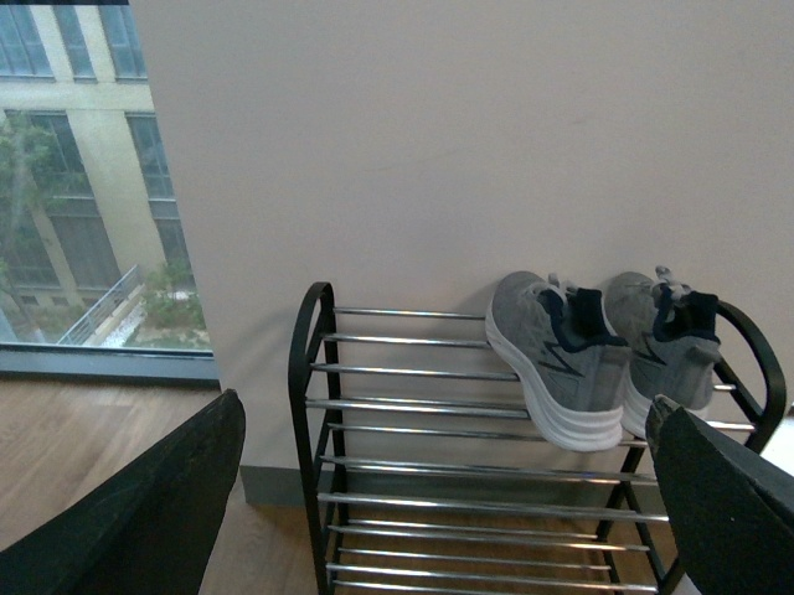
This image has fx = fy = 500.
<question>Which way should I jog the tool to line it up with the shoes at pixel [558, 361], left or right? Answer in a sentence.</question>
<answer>For the shoes at pixel [558, 361], it's right.</answer>
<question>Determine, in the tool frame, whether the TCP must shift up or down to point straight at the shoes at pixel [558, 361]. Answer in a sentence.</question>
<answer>It's down.</answer>
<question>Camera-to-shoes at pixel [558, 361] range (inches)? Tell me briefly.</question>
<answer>About 17.6 inches from the camera.</answer>
